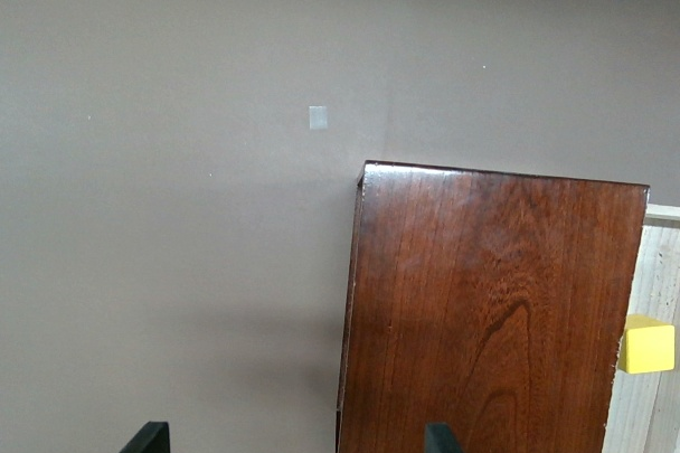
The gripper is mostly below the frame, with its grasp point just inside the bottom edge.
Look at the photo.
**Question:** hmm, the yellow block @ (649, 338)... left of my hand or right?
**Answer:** Should be right.

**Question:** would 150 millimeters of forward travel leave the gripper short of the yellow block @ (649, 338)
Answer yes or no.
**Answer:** Yes.

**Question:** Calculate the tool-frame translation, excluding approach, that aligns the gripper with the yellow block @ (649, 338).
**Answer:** The gripper should go 344 millimeters right and 29 millimeters down.

